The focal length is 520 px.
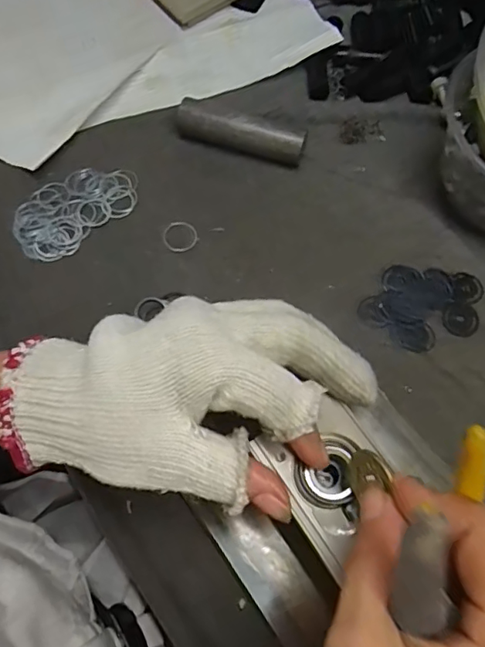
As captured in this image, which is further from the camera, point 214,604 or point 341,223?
point 341,223

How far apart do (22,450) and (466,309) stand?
271mm

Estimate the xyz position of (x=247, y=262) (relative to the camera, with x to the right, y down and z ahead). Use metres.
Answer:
(0.003, -0.041, 0.348)

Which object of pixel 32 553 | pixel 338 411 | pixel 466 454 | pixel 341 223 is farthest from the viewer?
pixel 341 223

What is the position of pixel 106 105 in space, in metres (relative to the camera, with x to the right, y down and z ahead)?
(-0.103, -0.165, 0.390)

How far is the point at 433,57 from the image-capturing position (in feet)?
1.323

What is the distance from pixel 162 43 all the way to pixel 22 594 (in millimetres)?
398

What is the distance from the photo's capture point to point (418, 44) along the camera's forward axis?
40.8 cm

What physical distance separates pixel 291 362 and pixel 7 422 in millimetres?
126

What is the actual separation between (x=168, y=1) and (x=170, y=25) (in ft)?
0.064

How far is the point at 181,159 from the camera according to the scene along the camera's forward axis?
1.242ft

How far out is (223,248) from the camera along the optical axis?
351 mm

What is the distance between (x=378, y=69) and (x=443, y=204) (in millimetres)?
127

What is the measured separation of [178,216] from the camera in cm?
35.8

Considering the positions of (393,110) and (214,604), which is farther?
(393,110)

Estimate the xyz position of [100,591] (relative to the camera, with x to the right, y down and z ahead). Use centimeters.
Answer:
(-9.7, 18.4, 35.5)

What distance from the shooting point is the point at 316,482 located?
0.232m

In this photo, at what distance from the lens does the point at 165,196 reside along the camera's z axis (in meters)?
0.366

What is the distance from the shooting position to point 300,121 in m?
0.389

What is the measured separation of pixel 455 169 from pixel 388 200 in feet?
0.157

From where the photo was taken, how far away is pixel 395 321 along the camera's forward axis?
0.331m

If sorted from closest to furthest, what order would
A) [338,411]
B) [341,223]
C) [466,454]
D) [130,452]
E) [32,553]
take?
[466,454]
[130,452]
[338,411]
[32,553]
[341,223]
